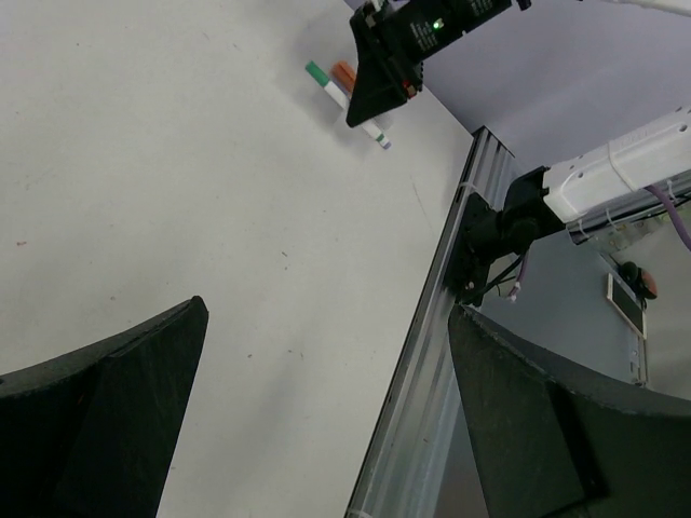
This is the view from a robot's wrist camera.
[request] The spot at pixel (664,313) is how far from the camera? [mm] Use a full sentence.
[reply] The spot at pixel (664,313) lies at roughly 1089 mm from the camera.
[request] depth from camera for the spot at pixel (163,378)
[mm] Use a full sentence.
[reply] Seen from the camera, the spot at pixel (163,378) lies at a depth of 115 mm.
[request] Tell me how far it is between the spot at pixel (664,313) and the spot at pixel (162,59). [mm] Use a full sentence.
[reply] In the real scene, the spot at pixel (664,313) and the spot at pixel (162,59) are separated by 1264 mm, point to point.
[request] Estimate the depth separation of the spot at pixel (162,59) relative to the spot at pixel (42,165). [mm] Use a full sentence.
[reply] The depth of the spot at pixel (162,59) exceeds that of the spot at pixel (42,165) by 101 mm.
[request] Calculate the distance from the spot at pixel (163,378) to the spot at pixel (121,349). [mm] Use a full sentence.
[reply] The distance separating the spot at pixel (163,378) and the spot at pixel (121,349) is roughly 21 mm.
